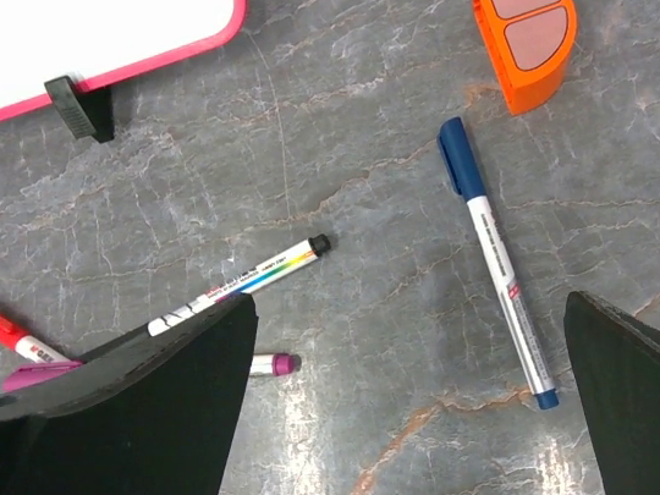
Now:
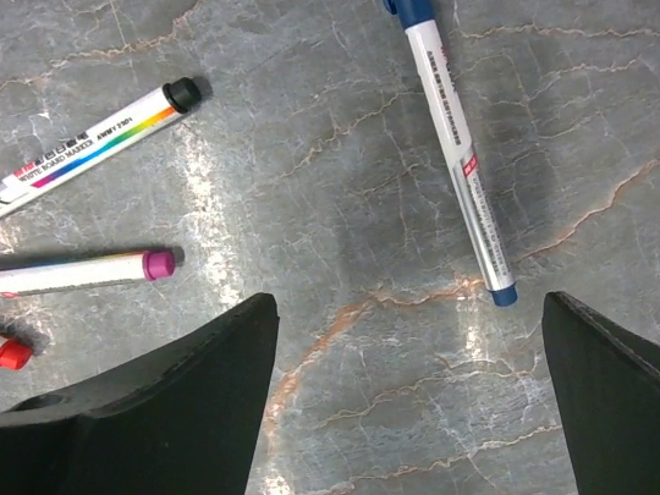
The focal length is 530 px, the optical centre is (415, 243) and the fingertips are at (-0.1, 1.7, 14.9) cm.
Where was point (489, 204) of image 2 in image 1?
[530, 322]
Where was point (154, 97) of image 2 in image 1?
[302, 244]
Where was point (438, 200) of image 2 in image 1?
[492, 322]
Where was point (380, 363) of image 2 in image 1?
[444, 465]
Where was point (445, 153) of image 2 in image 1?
[495, 282]
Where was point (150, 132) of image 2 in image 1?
[295, 269]
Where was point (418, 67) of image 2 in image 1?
[475, 225]
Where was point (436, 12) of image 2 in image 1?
[488, 193]
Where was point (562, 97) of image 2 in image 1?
[582, 246]
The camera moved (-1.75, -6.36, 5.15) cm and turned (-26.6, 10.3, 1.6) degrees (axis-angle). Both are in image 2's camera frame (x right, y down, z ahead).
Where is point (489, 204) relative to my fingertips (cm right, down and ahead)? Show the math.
Same point in image 1: (530, 322)
Lens distortion: small
Corrected for the turn = (530, 322) rotated by (26.6, -10.3, -1.6) degrees = (433, 68)
Disparity in y = 68 - 204 = -136 px
Pixels from centre = 68 - 243 = -175 px
Depth = (focal length × move down - pixels from centre × move ahead) / disparity = (530 × (-6.36) - (-175) × 5.15) / (-136) = (-3370.8 - (-901.25)) / (-136) = -2469.55 / (-136) = 18.2 cm
Right of the camera = (x - centre x) × depth / focal length = (489 - 415) × 18.2 / 530 = 2.5 cm
Down from the camera = (y - centre y) × depth / focal length = (204 - 243) × 18.2 / 530 = -1.3 cm
Offset = (right, down, depth) - fingertips = (2.5, -1.3, 18.2) - (-0.1, 1.7, 14.9) = (2.6, -3.0, 3.3) cm
Would the fingertips close on that exact spot? no
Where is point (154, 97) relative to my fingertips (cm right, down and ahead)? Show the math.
Same point in image 1: (302, 244)
Lens distortion: small
Corrected for the turn = (302, 244) rotated by (26.6, -10.3, -1.6) degrees = (171, -25)
Disparity in y = -25 - 97 = -122 px
Pixels from centre = -25 - 243 = -268 px
Depth = (focal length × move down - pixels from centre × move ahead) / disparity = (530 × (-6.36) - (-268) × 5.15) / (-122) = (-3370.8 - (-1380.2)) / (-122) = -1990.6 / (-122) = 16.3 cm
Right of the camera = (x - centre x) × depth / focal length = (154 - 415) × 16.3 / 530 = -8.0 cm
Down from the camera = (y - centre y) × depth / focal length = (97 - 243) × 16.3 / 530 = -4.5 cm
Offset = (right, down, depth) - fingertips = (-8.0, -4.5, 16.3) - (-0.1, 1.7, 14.9) = (-7.9, -6.2, 1.4) cm
Would the fingertips close on that exact spot? no
